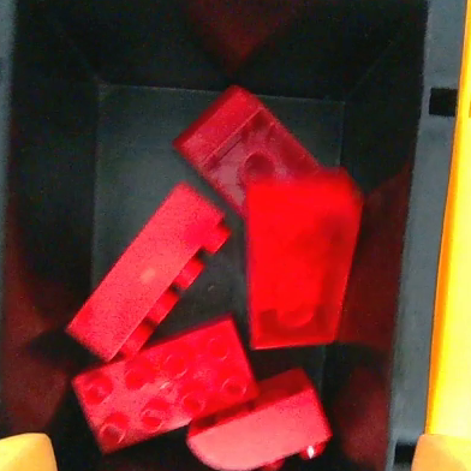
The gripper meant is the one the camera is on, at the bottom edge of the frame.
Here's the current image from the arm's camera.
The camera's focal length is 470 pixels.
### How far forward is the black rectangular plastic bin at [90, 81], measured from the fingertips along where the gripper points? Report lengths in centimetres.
12.2 centimetres

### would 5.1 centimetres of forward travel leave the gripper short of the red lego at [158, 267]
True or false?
True

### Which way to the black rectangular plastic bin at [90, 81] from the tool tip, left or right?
Left

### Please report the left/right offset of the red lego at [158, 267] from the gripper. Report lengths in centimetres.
Left 2.5 centimetres

